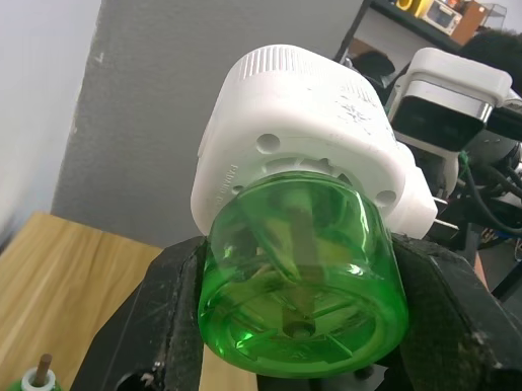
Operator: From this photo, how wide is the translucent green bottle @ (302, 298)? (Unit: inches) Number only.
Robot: 1.5
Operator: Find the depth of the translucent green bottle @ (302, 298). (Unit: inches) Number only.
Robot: 3.1
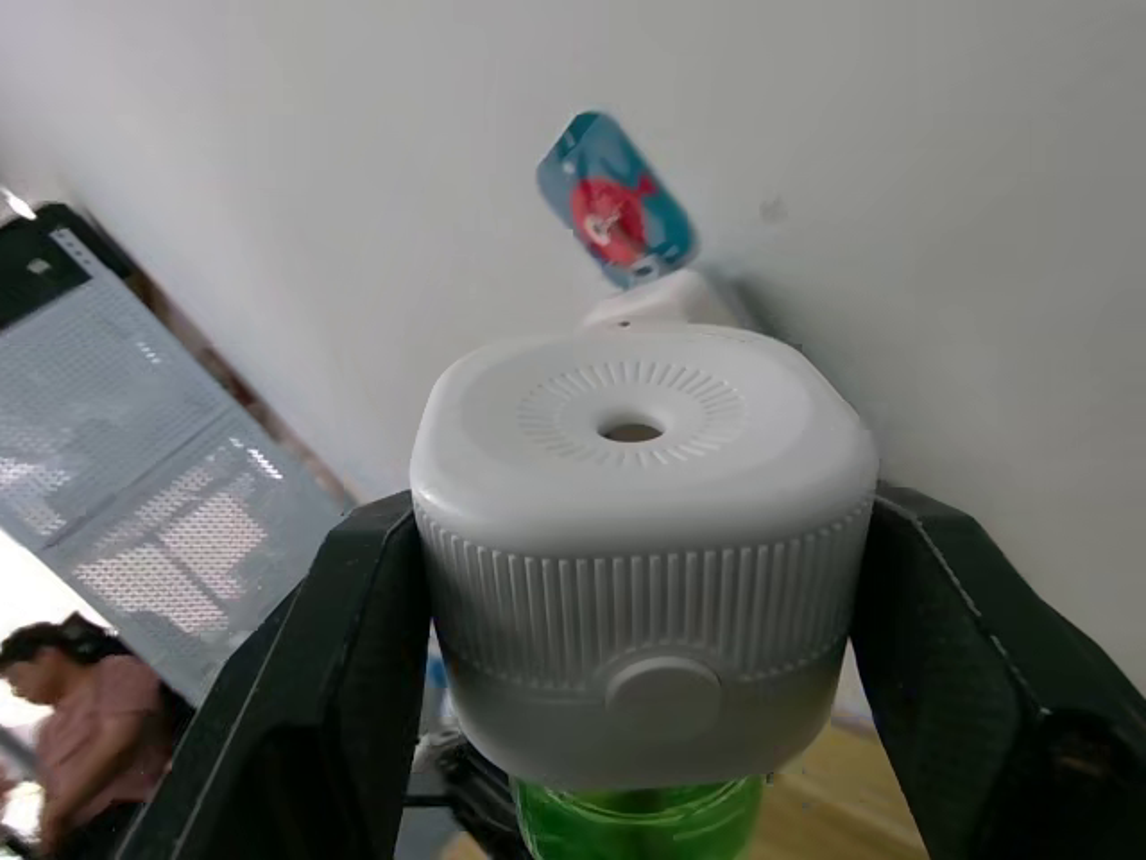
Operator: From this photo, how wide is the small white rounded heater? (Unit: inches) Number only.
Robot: 1.9
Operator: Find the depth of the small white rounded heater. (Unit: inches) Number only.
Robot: 2.8
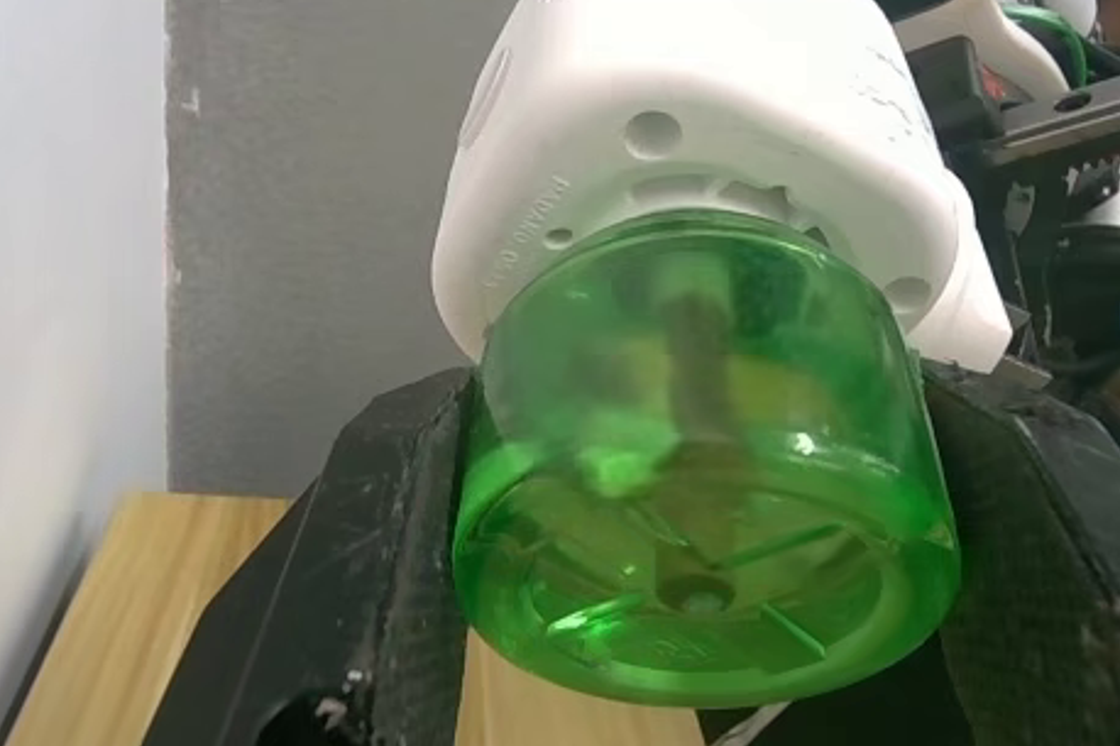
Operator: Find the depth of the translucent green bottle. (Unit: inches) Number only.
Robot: 3.1
